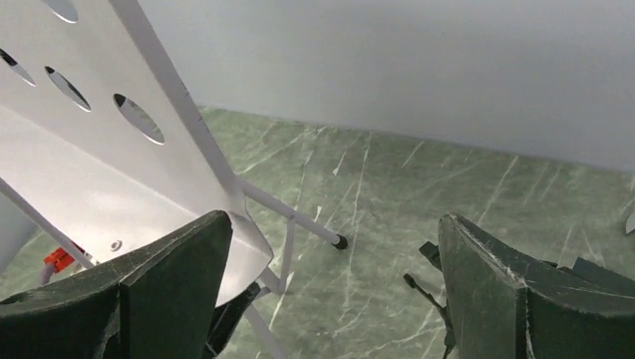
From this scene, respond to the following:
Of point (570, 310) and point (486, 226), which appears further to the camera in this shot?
point (486, 226)

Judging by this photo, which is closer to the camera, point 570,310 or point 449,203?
point 570,310

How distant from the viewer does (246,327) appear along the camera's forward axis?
0.62 metres

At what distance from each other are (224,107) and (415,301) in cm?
53.8

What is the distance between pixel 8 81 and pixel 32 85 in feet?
0.09

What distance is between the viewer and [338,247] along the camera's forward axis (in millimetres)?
642

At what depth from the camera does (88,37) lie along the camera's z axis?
6.34 inches

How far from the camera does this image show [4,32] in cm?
20.0

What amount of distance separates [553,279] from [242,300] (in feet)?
1.29

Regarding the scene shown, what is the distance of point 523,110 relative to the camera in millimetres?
587

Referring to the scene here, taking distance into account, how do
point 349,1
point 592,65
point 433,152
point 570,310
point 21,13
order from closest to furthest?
point 570,310 < point 21,13 < point 592,65 < point 349,1 < point 433,152

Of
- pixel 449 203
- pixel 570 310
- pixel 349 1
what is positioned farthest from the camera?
pixel 449 203

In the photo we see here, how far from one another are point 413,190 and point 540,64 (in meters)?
0.26

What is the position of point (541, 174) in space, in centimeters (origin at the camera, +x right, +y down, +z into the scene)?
(33.7, -0.8, 62.4)

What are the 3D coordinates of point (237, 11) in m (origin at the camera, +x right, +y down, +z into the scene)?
(-0.121, -0.257, 0.663)

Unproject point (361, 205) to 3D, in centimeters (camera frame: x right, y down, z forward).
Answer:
(7.0, 4.1, 67.6)

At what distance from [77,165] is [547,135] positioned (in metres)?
0.59

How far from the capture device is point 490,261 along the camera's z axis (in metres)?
0.09

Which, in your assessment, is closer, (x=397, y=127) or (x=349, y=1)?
(x=349, y=1)

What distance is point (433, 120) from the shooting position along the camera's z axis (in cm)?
67.3

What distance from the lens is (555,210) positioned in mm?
588

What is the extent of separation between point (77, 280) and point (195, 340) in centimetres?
4.0

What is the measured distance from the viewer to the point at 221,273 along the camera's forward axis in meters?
0.14
